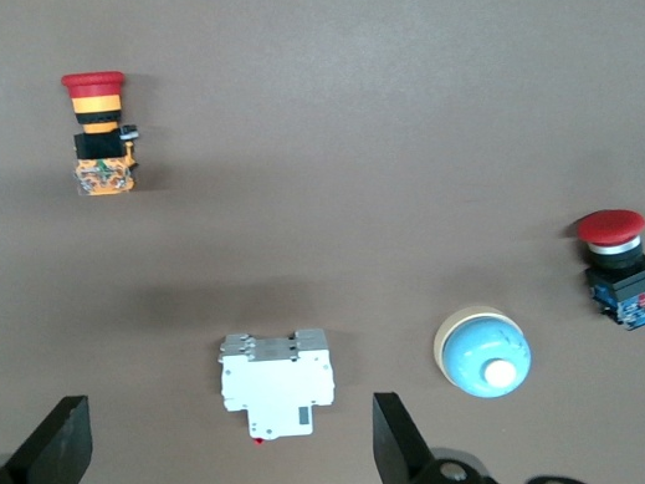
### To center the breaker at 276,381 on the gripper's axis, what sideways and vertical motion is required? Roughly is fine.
It's 0.02 meters right and 0.07 meters down in the gripper's frame.

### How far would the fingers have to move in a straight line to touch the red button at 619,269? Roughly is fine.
0.31 meters.

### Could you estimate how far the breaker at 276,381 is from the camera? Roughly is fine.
Somewhere near 0.33 meters.

